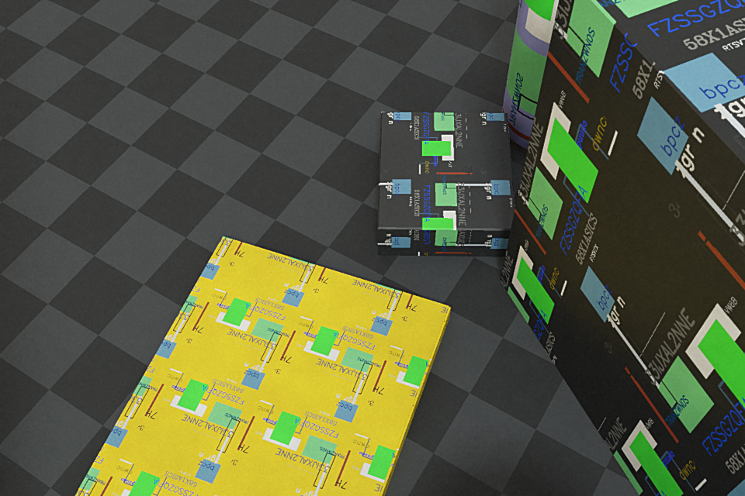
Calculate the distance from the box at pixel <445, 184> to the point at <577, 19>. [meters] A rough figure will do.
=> 0.18 m.
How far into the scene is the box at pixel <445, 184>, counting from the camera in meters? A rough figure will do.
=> 0.46 m.
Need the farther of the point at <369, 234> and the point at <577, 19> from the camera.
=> The point at <369, 234>.
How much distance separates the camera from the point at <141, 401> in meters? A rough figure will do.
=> 0.41 m.
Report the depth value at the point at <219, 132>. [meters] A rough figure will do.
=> 0.52 m.
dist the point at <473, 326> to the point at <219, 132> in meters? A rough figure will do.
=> 0.21 m.
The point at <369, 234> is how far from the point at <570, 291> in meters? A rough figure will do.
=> 0.14 m.
